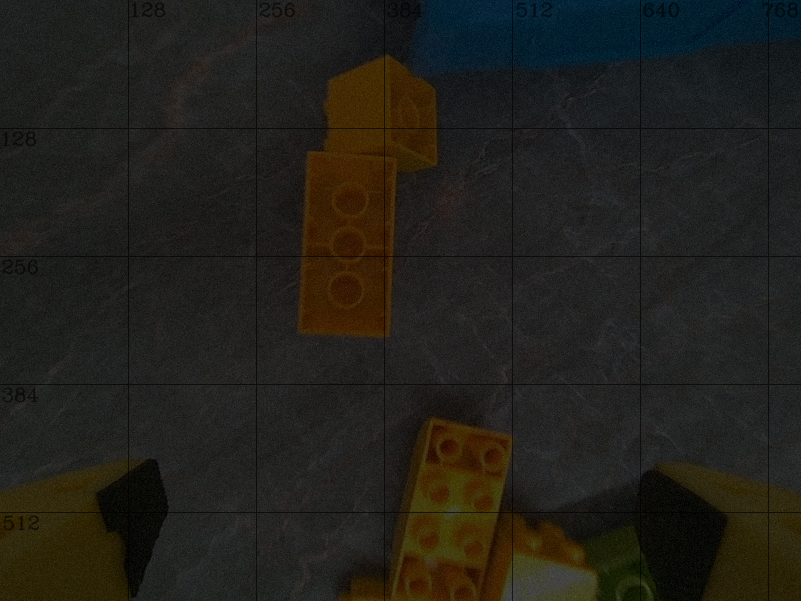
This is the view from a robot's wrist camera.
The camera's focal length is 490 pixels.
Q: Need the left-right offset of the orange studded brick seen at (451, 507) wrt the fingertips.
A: 1.8 cm to the right
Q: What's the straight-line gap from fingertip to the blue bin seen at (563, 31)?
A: about 15.4 cm
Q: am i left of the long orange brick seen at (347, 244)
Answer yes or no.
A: no
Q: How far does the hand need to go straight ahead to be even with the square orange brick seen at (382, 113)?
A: about 11.2 cm
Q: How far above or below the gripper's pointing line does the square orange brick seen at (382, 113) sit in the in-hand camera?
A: 5.7 cm up
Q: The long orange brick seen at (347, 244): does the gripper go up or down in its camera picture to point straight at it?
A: up
